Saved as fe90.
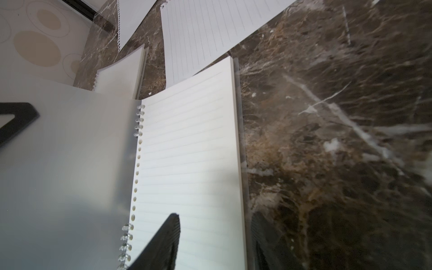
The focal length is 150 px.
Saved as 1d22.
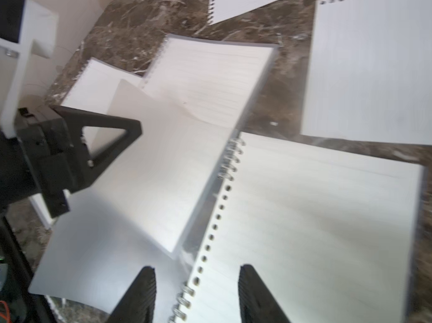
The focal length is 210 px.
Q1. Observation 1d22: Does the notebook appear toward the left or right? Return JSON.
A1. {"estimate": "right"}

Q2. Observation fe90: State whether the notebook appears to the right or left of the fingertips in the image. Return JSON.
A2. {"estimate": "left"}

